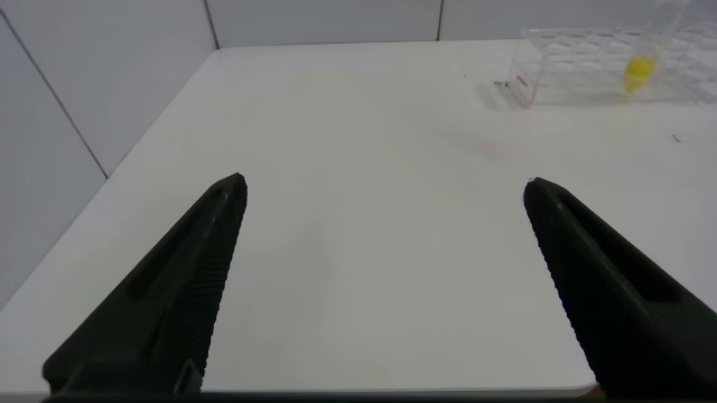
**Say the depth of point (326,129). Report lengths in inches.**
Roughly 16.6 inches

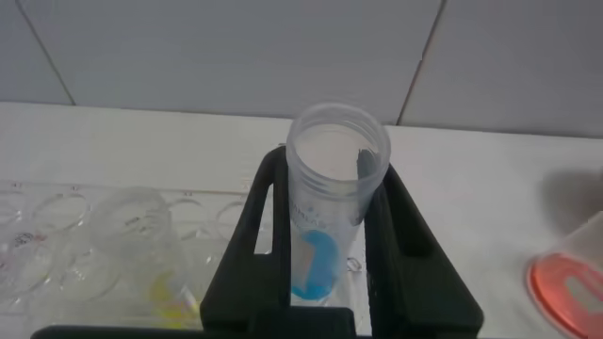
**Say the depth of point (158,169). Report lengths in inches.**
Roughly 12.2 inches

